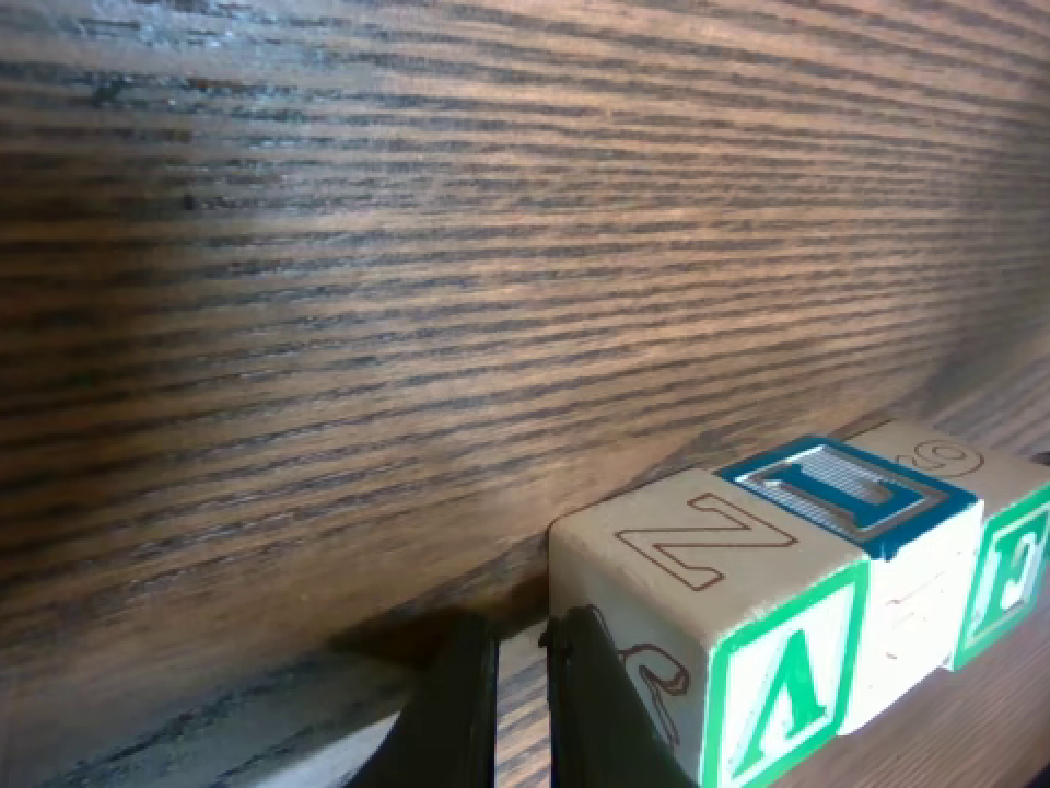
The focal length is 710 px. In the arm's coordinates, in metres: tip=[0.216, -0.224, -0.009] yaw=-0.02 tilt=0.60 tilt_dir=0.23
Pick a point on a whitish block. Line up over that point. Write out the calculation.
Whitish block: pixel (722, 583)
Going straight down, the gripper lands at: (490, 630)
Gap right in the image: about 0.018 m
Gap up in the image: about 0.014 m
Image right, in the arm's axes = (cos(yaw), sin(yaw)) = (cos(-0.02), sin(-0.02)) = (1.000, -0.020)
Image up, in the arm's axes = (-sin(yaw), cos(yaw)) = (0.020, 1.000)
Move = gap right * image right + gap up * image up = 0.018 * (1.000, -0.020) + 0.014 * (0.020, 1.000) = (0.018, 0.014) m
Goal = tip + move = (0.216, -0.224) + (0.018, 0.014) = (0.234, -0.210) m
Distance to move = sqrt(0.018^2 + 0.014^2) = 0.023 m
Already lined up (within 0.02 m)? 0.023 >= 0.02, so no
